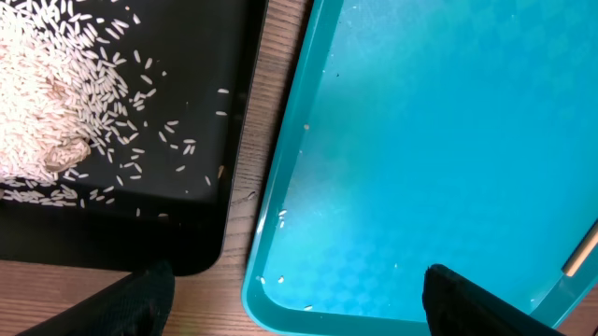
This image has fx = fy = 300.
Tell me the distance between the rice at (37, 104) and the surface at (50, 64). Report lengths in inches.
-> 0.9 in
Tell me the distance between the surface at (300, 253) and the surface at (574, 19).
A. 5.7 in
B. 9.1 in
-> B
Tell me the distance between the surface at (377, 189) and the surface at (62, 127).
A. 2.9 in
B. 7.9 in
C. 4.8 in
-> B
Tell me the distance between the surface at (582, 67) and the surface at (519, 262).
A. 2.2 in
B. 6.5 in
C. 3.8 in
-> B
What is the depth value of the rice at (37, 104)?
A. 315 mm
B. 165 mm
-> B
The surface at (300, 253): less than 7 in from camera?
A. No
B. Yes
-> A
